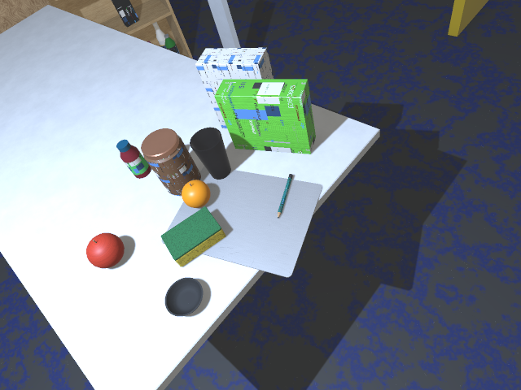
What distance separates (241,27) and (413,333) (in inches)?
88.07

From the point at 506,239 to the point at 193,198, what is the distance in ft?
3.76

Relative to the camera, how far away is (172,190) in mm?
848

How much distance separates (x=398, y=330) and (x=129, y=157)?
3.253 ft

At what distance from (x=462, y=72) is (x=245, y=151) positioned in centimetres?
148.2

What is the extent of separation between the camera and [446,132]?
5.354 ft

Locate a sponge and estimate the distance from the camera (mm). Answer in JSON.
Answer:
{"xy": [193, 236], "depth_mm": 744}

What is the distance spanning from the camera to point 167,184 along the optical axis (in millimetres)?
830

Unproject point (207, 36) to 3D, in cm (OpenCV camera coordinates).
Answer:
(-37.5, -113.5, 260.3)

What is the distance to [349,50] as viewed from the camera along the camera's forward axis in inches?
84.13

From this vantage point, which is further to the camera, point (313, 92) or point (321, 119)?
point (313, 92)

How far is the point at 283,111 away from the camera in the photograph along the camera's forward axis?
2.523 ft

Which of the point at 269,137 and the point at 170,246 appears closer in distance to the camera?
the point at 170,246

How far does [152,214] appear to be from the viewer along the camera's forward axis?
33.69 inches

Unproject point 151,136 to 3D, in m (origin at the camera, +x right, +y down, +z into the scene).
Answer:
(-0.239, -0.129, 0.796)

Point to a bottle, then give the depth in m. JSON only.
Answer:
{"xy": [133, 159], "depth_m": 0.886}

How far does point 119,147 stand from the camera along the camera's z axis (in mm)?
864

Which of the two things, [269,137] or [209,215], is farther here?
[269,137]

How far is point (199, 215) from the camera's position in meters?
0.77
